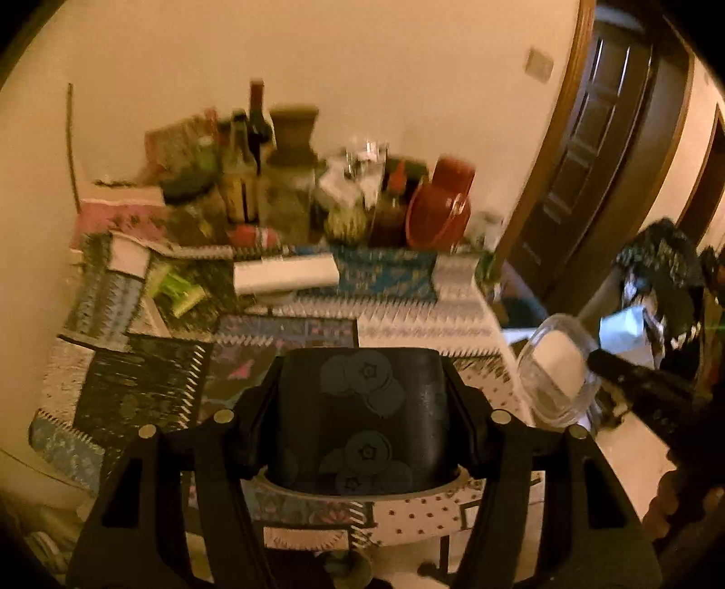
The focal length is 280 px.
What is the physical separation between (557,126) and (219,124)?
2.806 feet

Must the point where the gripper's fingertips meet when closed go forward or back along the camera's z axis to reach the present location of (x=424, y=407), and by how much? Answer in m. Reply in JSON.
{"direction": "back", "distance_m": 0.048}

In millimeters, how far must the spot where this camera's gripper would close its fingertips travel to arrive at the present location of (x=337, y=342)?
232

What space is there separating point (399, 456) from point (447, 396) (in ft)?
0.095

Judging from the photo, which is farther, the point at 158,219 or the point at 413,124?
the point at 413,124

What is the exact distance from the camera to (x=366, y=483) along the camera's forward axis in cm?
6.8

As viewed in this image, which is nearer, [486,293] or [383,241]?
[383,241]

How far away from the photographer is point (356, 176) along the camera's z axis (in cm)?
57.9

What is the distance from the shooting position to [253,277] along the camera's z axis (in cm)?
38.9

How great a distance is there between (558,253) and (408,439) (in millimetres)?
1710

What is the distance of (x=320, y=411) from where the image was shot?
81mm

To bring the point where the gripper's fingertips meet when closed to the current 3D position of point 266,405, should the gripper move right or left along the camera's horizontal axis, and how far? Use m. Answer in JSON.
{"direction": "left", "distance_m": 0.031}

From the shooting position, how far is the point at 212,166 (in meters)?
0.398

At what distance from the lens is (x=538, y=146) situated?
1.953 feet

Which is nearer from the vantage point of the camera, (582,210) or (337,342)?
(337,342)

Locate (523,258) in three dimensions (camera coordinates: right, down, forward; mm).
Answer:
(1041, -221, 1588)

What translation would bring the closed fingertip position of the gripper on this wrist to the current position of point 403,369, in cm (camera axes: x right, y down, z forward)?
(1.4, -0.9, -4.1)

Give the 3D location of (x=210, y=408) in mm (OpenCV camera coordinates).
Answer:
(-174, 133, 267)

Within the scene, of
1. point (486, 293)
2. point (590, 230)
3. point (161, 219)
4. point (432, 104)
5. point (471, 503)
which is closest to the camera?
point (471, 503)

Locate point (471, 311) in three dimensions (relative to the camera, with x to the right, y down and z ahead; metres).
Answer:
(0.176, 0.031, 0.426)

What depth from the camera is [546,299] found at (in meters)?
1.460

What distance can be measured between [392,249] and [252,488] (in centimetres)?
39.1

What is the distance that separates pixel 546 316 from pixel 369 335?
5.091 feet

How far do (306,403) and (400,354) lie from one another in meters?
0.035

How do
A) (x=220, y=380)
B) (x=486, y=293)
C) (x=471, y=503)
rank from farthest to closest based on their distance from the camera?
(x=486, y=293)
(x=220, y=380)
(x=471, y=503)

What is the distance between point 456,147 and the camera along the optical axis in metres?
0.609

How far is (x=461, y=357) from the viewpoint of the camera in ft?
1.197
